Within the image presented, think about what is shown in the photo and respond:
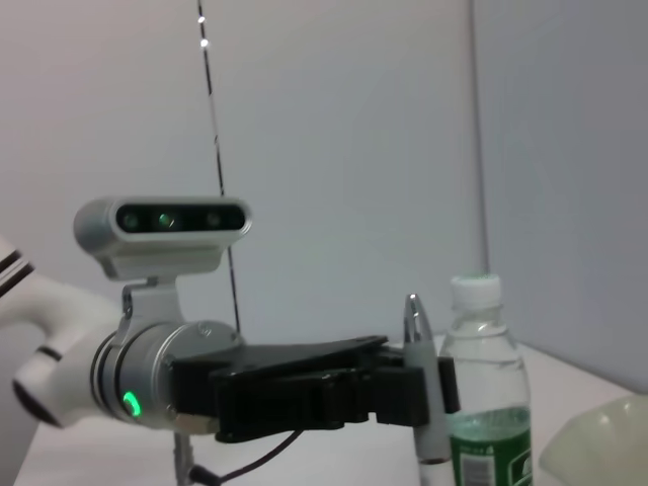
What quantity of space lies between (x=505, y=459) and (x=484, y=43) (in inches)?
22.95

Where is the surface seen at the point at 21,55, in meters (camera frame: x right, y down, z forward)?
(-0.359, -0.220, 0.719)

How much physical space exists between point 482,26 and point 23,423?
29.46 inches

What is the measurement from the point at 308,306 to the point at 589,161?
1.294ft

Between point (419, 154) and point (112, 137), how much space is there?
39.7 centimetres

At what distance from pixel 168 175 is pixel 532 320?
496mm

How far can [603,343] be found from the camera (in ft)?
2.206

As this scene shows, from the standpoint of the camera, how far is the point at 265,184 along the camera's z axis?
802 mm

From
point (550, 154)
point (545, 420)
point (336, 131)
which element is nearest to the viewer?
point (545, 420)

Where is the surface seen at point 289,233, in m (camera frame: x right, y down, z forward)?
(-0.056, -0.015, 0.818)

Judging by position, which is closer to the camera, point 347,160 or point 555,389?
point 555,389

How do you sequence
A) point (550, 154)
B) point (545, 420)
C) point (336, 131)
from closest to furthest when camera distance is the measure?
point (545, 420) → point (550, 154) → point (336, 131)

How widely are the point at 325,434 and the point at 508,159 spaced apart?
42.4cm

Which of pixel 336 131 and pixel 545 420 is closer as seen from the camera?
pixel 545 420

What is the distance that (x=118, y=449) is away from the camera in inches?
23.91

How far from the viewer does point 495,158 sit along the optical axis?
817 millimetres

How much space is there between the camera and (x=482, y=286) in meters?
0.385

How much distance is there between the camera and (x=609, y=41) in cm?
60.8

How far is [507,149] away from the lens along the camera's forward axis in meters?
0.790

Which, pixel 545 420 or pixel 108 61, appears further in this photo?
pixel 108 61

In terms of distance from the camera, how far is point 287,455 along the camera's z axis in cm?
56.0

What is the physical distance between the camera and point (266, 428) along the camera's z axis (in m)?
0.262

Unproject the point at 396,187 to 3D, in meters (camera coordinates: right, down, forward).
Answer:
(0.090, -0.078, 0.840)
